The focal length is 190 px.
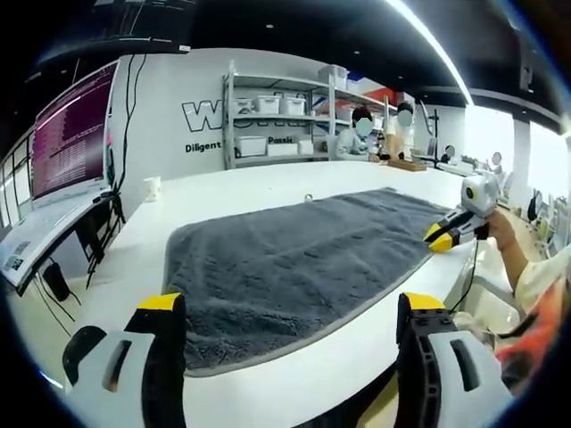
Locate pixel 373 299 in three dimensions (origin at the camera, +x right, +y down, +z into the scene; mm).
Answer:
(99, 100, 189)

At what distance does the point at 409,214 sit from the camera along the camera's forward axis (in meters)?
0.41

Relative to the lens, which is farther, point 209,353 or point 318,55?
point 318,55

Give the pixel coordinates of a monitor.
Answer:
(76,134)

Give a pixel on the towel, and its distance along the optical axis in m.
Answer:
(294,259), 0.263 m

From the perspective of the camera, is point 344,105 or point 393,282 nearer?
point 393,282

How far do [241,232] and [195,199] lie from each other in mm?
318

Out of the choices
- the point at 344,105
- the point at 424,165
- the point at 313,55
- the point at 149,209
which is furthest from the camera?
the point at 344,105

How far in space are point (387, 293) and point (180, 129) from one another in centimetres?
279.4

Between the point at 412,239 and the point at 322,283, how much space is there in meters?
0.21

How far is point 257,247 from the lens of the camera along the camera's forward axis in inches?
11.55

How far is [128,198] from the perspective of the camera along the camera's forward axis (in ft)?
6.25

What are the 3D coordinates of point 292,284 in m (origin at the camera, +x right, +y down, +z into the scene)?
(0.004, 0.085, 0.216)

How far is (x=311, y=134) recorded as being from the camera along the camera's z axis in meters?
3.07

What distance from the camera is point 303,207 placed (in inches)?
18.13

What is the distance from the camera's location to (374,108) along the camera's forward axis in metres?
3.42

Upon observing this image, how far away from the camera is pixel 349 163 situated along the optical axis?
133.6 centimetres

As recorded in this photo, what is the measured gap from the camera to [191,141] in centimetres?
224.8

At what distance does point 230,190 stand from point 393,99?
17.227 ft
